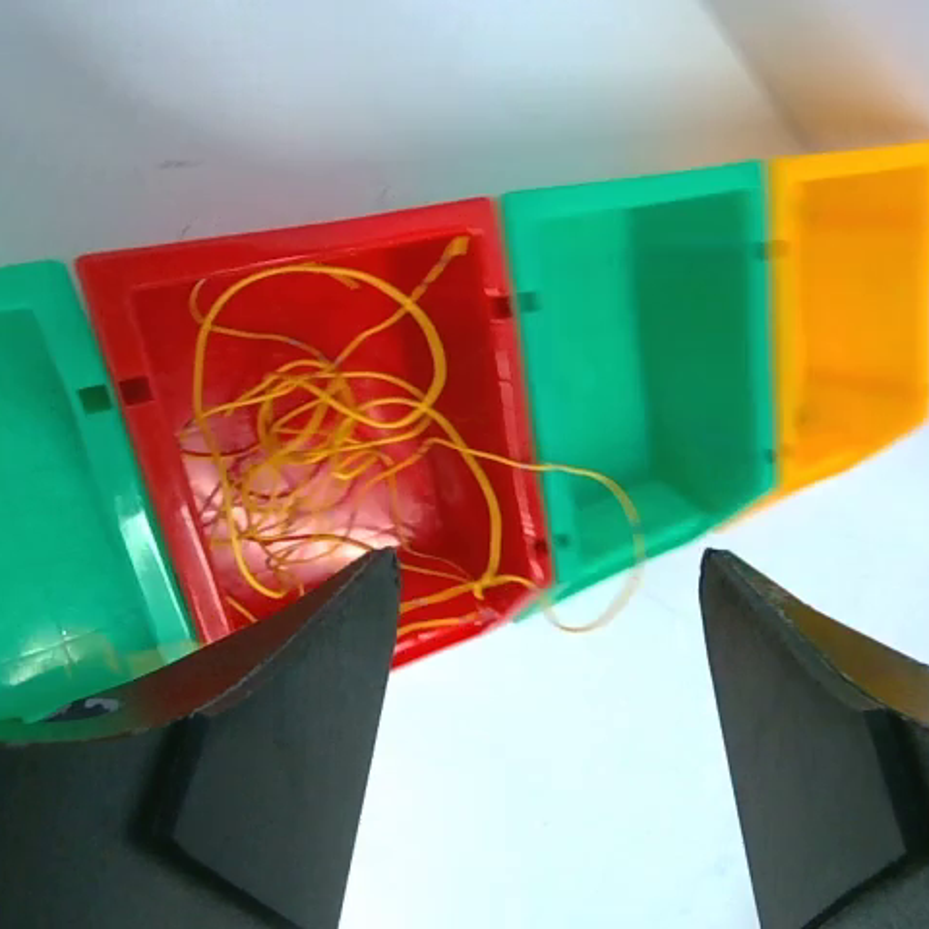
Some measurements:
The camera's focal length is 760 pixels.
Compared with the yellow bin near (854,213), is the red tray near (136,289) further right or left in the photo?
Answer: Left
which way does the green tray near (59,604) move in the image to get to the yellow bin near (854,213), up or down?
Answer: Up
The yellow bin near (854,213) is the target. Which way does the green tray near (59,604) have to move in the image to reach it, right or left?
Answer: Right
For the red tray near (136,289) to reach the green tray near (59,604), which vertical direction in the image does it need to move?
Answer: Down
gripper goes 490 millimetres forward, fingertips short of the yellow bin near (854,213)?
Answer: Nope
